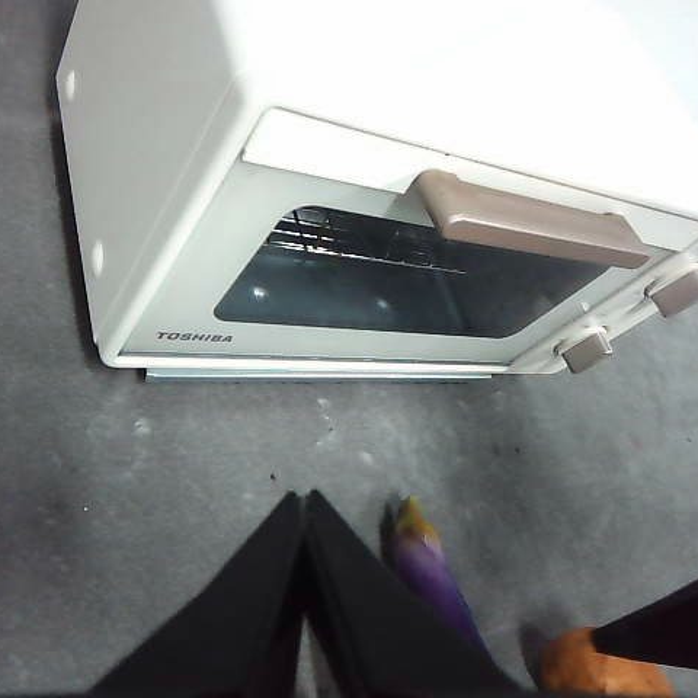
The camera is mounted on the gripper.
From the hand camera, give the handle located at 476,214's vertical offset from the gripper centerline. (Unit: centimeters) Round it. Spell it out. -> Three centimetres up
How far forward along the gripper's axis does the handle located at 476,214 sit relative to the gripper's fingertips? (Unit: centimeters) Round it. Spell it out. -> Fifteen centimetres
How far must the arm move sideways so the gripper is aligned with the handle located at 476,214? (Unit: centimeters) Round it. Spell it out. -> Six centimetres to the right
